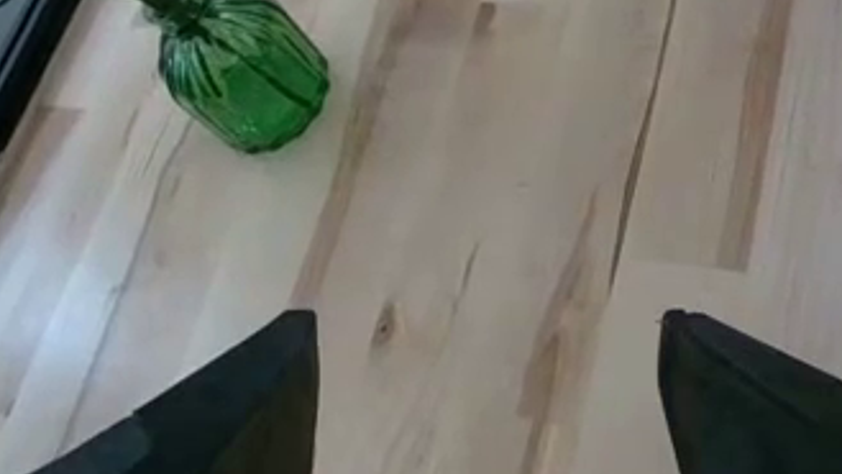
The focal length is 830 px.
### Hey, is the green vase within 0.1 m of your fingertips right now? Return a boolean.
false

